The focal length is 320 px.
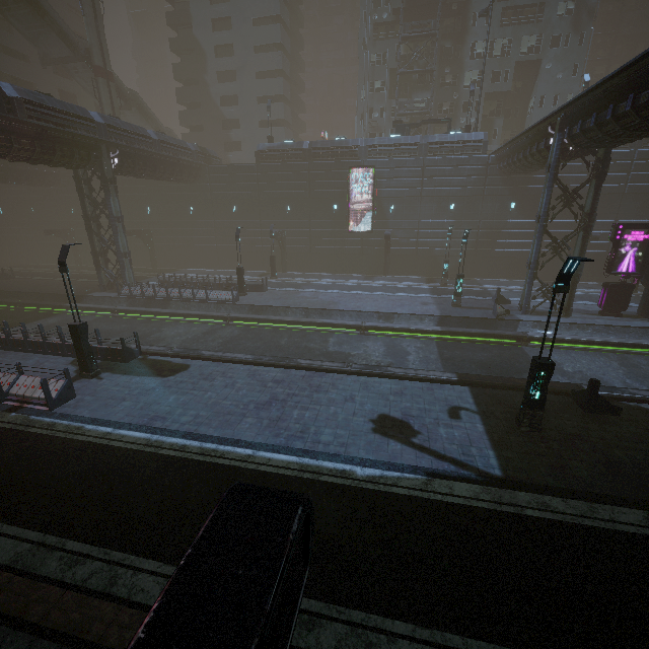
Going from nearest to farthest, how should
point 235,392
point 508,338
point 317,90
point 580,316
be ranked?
point 235,392 → point 508,338 → point 580,316 → point 317,90

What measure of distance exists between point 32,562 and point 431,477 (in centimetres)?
920

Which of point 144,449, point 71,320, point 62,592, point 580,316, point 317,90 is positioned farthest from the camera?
point 317,90

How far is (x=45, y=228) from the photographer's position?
44.8 metres

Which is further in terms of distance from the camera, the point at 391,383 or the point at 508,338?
the point at 508,338

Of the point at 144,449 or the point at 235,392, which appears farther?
the point at 235,392

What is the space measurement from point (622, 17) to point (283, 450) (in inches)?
3338

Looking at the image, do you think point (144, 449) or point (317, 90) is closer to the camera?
point (144, 449)

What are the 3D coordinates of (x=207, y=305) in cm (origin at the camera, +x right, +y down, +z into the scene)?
(-946, -151, 2620)

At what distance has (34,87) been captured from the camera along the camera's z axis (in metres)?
41.9

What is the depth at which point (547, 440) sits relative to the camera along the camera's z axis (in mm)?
10172

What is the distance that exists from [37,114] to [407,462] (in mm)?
28565

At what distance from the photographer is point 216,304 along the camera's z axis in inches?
1027

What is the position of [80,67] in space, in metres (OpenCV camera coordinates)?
(-28.77, -30.33, 38.28)

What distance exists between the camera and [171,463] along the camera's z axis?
9.30 m

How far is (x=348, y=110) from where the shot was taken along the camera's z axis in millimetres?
72625

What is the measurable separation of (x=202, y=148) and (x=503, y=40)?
38407mm

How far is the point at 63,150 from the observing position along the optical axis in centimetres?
2241

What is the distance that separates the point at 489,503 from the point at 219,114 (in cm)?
5774

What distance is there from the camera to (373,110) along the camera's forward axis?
44.2 meters

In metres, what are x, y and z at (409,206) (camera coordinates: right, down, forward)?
(8.95, -12.48, 34.28)

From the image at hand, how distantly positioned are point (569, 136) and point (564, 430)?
1661 cm

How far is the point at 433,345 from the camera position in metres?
20.3
